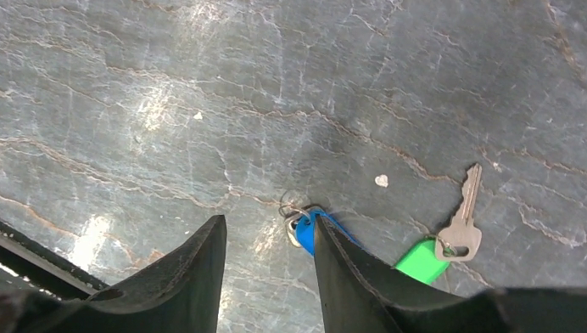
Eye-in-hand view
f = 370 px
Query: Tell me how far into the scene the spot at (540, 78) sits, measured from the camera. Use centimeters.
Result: Roughly 17.0 cm.
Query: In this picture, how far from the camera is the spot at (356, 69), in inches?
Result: Approximately 6.8 in.
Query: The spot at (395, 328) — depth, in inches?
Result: Maybe 2.0 in.
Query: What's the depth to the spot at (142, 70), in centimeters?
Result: Somewhere near 17.7 cm.
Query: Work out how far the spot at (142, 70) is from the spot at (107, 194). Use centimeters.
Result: ~7.2 cm
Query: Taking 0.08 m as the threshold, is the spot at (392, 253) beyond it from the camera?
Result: Yes
